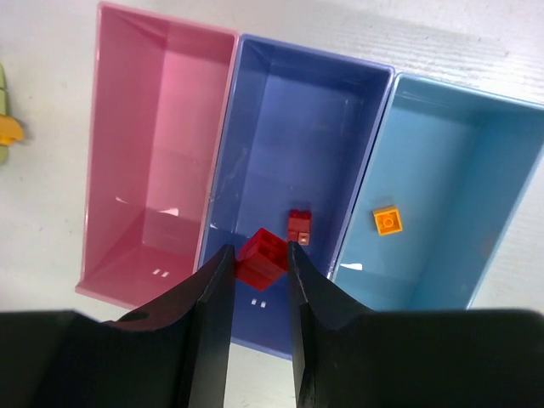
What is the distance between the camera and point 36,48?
About 24.9 cm.
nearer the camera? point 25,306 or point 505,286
Point 505,286.
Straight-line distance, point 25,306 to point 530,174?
About 40.5 cm.
